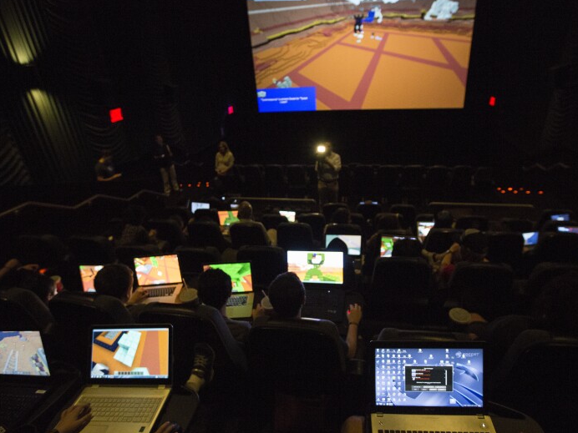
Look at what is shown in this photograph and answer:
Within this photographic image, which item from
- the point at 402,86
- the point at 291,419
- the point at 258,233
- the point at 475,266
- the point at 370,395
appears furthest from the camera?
the point at 402,86

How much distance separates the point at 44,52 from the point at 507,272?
8.70 m

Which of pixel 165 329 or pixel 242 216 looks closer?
pixel 165 329

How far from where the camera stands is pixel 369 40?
8.61 meters

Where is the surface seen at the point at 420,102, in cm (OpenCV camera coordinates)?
(354, -306, 893)

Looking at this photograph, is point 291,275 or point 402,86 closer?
point 291,275

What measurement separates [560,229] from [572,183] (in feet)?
15.4

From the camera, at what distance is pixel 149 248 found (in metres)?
3.74

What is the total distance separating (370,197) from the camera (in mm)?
8825

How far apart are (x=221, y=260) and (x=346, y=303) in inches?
58.7

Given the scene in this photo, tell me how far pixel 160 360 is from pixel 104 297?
63 cm

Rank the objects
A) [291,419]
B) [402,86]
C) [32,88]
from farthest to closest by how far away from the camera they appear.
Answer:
[402,86] > [32,88] > [291,419]

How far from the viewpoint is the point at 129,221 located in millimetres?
4288

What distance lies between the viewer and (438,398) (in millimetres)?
1555

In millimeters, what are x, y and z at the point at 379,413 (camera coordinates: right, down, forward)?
(438, 947, 1576)

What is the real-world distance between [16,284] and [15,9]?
5905 millimetres

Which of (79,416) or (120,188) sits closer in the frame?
(79,416)

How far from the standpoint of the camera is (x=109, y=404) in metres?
1.80

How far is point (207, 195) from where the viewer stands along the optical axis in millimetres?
9068

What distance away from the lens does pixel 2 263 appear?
5.03 metres

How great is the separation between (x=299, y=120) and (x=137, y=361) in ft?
31.3

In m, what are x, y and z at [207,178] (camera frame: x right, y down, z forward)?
(-2.42, -1.15, 10.42)

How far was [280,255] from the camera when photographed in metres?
3.29
